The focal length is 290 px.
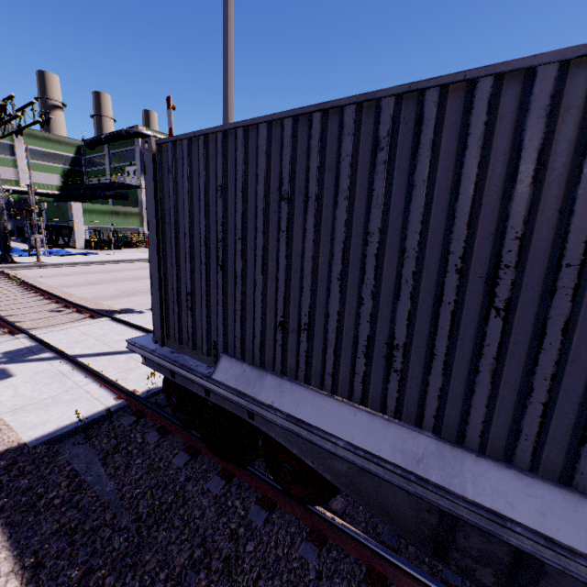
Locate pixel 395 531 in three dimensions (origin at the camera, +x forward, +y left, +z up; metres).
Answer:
(2.36, -0.82, -1.91)

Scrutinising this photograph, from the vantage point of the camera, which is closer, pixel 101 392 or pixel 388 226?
pixel 388 226

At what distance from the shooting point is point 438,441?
2.10m

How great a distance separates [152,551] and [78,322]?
8.84m

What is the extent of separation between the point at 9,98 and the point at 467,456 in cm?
2185

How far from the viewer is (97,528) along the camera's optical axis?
10.1 ft

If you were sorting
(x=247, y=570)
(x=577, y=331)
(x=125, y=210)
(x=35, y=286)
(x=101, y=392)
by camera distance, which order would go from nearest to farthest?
(x=577, y=331) < (x=247, y=570) < (x=101, y=392) < (x=35, y=286) < (x=125, y=210)

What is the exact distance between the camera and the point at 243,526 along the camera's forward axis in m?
3.19

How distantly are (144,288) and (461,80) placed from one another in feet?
53.9

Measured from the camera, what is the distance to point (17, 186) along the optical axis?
132 ft

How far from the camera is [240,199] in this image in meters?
2.89

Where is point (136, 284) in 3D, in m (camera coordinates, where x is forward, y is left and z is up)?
(16.33, 8.75, 0.48)

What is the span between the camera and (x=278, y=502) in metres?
3.41

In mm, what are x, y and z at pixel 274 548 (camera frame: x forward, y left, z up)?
(2973, 190, -2578)

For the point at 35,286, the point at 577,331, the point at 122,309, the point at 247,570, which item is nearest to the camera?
the point at 577,331

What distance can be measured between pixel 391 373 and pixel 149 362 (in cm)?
349

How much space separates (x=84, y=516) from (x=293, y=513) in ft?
7.48

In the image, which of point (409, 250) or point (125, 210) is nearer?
point (409, 250)

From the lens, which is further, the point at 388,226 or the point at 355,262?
the point at 355,262

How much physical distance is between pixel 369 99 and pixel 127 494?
16.0 feet

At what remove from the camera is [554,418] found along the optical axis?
1.77 metres

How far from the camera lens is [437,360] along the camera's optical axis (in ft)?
6.80

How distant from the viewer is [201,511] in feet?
11.0
